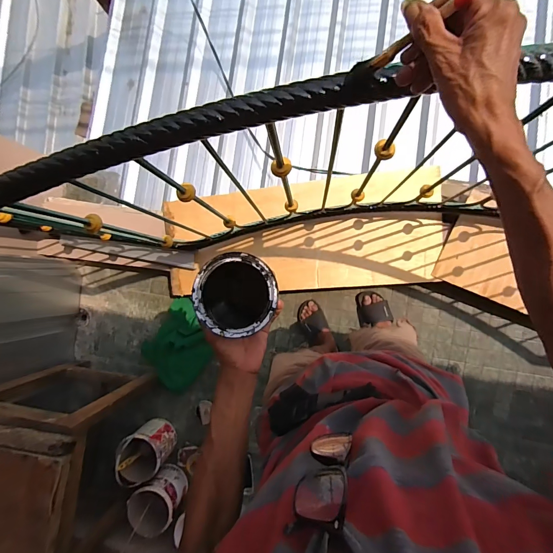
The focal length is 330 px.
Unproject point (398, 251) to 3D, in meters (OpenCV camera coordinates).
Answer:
(0.474, -0.096, 1.287)

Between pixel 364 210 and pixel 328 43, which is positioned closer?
pixel 364 210

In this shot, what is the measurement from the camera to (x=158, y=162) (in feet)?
5.87

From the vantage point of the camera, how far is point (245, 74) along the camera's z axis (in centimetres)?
180.2

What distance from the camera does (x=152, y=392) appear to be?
154.4 cm

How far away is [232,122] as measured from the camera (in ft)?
1.36

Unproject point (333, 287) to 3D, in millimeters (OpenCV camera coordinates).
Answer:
(223, 44, 1306)

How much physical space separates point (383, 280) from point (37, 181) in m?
1.14

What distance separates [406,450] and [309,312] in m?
1.12

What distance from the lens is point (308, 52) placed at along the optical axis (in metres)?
1.78

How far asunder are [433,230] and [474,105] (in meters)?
1.07

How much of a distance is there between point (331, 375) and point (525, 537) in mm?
296

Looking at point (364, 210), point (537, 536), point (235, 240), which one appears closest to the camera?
point (537, 536)

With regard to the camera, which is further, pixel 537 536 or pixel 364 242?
pixel 364 242

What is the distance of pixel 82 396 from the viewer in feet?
5.49

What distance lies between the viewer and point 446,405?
38.8 centimetres

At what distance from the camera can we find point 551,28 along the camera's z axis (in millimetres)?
1757

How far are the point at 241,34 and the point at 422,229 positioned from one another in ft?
4.98

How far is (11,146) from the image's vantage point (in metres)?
1.31

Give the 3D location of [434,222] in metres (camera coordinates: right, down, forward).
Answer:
(0.596, -0.203, 1.255)

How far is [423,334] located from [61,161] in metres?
1.39

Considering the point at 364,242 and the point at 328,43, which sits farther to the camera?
the point at 328,43

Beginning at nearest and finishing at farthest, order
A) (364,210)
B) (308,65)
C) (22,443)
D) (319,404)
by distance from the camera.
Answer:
(319,404) → (22,443) → (364,210) → (308,65)
